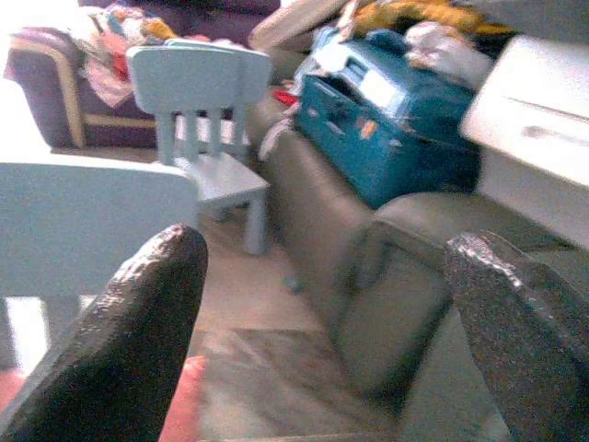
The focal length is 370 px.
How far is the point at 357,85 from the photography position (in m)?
0.93

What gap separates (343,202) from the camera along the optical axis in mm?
912

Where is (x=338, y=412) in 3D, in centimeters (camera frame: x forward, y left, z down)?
(92.7, -10.6, 48.8)

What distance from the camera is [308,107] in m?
1.18

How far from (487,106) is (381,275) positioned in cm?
39.2

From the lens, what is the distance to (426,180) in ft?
2.70

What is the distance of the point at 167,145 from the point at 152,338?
1.26m

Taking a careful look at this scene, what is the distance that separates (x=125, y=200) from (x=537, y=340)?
0.51 m

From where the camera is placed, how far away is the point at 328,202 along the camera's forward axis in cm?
95.4

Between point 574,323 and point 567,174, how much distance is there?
0.64 m

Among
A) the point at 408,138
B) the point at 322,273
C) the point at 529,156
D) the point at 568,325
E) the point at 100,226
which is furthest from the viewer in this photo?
the point at 322,273

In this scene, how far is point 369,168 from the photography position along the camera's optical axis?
2.820 ft

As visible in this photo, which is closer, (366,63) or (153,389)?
(153,389)

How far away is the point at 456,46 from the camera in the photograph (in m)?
0.83

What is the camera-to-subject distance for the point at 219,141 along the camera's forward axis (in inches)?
53.80

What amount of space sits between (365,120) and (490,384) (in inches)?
33.24

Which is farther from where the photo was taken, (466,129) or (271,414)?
(271,414)

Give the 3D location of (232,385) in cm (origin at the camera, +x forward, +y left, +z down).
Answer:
(95.0, 16.0, 43.0)

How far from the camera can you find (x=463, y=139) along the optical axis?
31.02 inches

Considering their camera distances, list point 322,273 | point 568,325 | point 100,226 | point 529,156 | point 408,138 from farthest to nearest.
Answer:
point 322,273 → point 408,138 → point 529,156 → point 100,226 → point 568,325

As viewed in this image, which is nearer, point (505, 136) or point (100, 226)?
point (100, 226)

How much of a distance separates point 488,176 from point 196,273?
815mm

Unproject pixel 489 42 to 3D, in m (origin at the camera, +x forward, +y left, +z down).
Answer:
(0.836, -0.431, -0.385)
